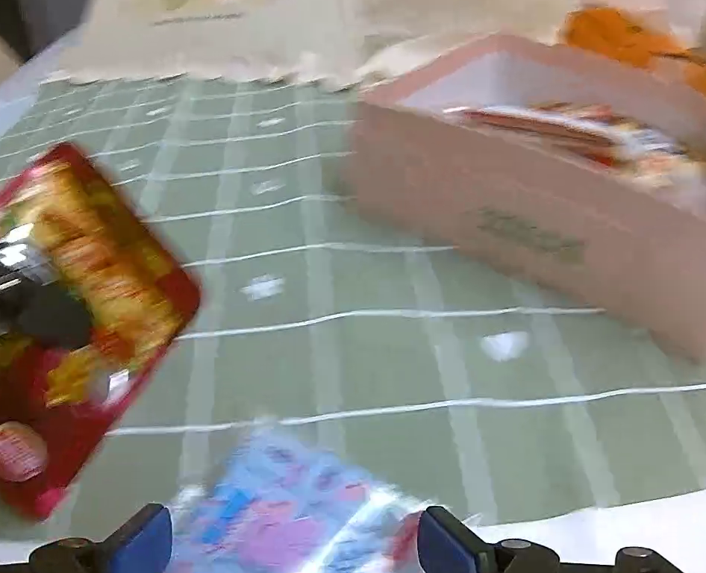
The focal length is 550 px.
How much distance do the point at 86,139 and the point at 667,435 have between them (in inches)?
17.49

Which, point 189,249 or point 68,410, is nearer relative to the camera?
point 68,410

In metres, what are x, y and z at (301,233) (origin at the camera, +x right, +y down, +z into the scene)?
(-0.027, -0.028, 0.289)

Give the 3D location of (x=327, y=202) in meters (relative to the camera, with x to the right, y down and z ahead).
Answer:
(-0.013, -0.047, 0.311)

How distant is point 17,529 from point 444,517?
15.0 cm

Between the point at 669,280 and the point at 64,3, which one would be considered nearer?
the point at 669,280

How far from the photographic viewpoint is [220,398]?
0.207 m

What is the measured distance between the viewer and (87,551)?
8.0 cm

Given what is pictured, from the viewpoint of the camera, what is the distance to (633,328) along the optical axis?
0.775ft

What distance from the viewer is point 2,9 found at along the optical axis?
9.646 ft

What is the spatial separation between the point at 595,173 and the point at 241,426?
0.571 ft

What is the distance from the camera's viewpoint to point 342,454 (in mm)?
187

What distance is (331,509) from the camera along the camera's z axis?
0.443ft

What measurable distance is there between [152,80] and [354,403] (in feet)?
1.471

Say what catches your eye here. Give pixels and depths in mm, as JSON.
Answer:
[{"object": "pink open box", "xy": [546, 208], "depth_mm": 235}]

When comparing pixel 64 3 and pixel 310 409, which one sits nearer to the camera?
pixel 310 409

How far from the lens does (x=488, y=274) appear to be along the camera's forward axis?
263mm

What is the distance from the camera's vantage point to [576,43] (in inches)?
18.72
